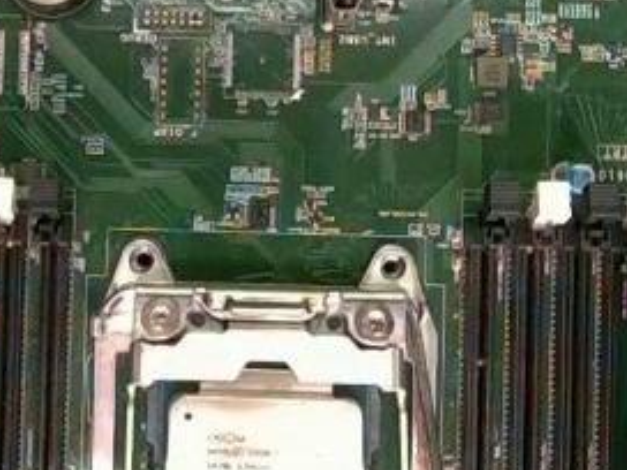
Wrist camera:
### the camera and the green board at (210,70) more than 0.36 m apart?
no

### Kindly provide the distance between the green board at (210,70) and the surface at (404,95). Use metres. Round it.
approximately 0.04 m

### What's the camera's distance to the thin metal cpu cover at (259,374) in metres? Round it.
approximately 0.20 m

